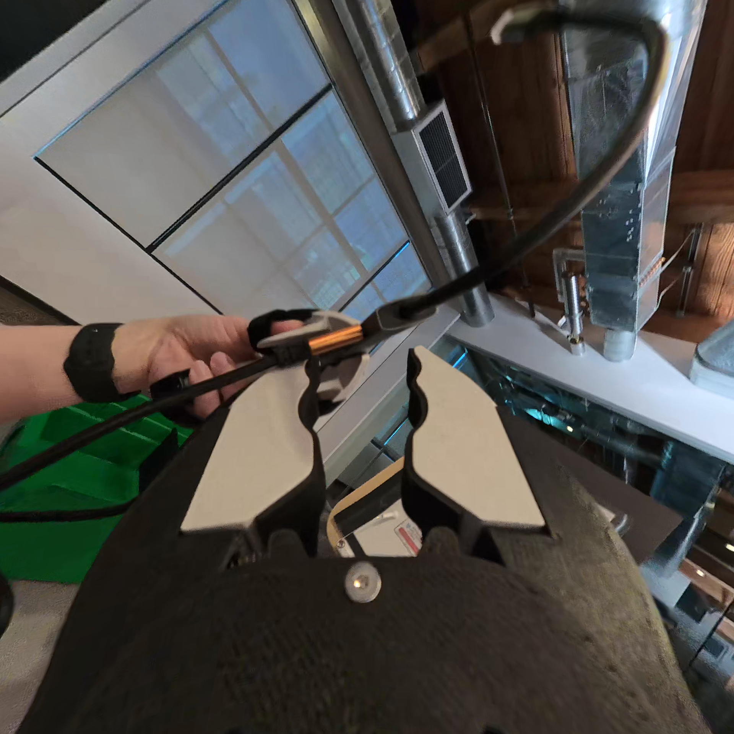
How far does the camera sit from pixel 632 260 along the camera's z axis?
1.838 meters

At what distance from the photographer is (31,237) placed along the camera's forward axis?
1.952 m

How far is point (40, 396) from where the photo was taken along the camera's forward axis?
0.231 meters

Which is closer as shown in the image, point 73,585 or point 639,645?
point 639,645

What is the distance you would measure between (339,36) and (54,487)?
3.344m

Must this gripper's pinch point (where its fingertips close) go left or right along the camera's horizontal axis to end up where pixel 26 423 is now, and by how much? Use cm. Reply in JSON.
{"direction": "left", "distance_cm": 36.0}

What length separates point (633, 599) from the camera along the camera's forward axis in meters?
0.051

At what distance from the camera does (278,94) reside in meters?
2.405

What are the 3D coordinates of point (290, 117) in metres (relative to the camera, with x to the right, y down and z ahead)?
(-0.623, -2.023, 2.501)

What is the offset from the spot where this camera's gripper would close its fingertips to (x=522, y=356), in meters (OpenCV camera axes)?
(1.582, -0.104, 2.994)

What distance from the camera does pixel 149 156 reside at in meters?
2.138

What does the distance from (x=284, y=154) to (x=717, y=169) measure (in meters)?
2.928

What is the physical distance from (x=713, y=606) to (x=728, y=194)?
14.316 feet

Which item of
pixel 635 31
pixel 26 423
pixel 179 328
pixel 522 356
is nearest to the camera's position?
pixel 635 31

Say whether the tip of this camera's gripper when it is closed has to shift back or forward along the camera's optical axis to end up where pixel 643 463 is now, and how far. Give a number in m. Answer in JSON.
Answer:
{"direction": "forward", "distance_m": 3.467}

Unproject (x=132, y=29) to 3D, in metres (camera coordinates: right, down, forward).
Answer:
(-1.419, -2.037, 1.860)

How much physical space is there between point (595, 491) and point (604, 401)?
8.545ft

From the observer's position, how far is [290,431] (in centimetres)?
8.4

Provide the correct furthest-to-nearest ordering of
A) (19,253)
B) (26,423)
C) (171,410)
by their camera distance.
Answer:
1. (19,253)
2. (26,423)
3. (171,410)

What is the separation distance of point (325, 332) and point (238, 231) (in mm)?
2864

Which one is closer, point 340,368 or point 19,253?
point 340,368

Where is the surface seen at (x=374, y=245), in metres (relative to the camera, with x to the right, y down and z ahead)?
(0.086, -1.325, 3.362)

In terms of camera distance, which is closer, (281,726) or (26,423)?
(281,726)

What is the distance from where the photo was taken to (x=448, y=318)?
382.5cm

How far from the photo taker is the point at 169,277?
95.62 inches

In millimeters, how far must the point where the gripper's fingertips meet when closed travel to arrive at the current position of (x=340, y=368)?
65

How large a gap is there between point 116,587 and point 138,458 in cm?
50.7
